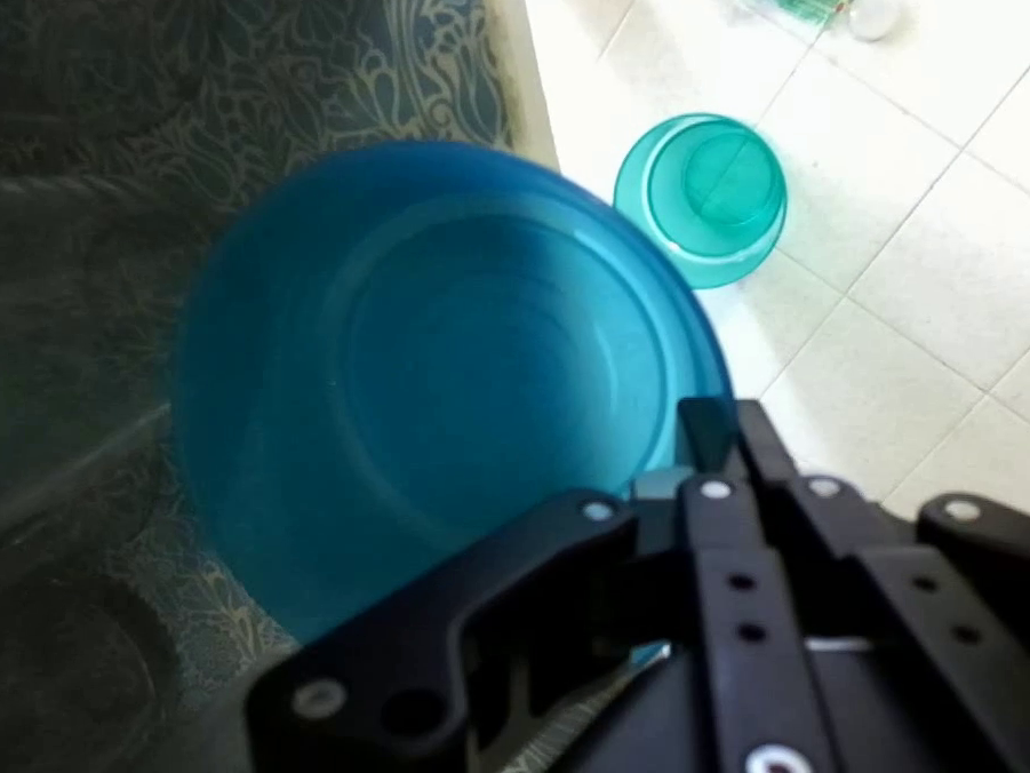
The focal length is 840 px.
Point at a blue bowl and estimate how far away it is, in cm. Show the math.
Location: (450, 345)
Endpoints: (180, 464), (648, 242)
Size in the image = sqrt((648 - 180)**2 + (464 - 242)**2) = 518 px
Actual size ~ 11.4 cm
Distance = focal length * actual size / size in the image = 840 * 11.4 / 518 = 18.5 cm
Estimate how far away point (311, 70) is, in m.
0.210
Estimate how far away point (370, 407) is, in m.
0.194
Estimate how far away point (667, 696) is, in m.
0.087
